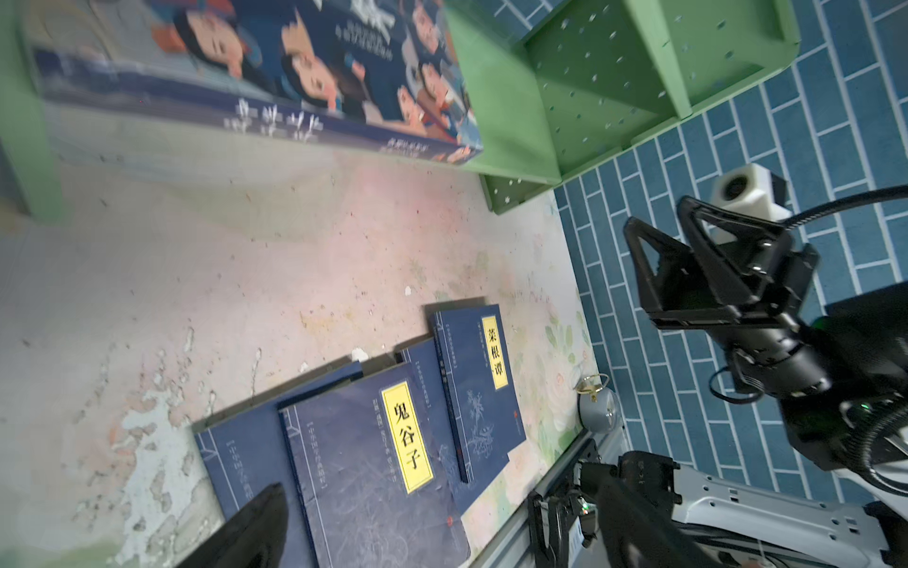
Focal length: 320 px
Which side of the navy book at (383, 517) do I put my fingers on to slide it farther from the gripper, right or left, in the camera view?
right
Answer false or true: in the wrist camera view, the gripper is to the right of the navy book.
true
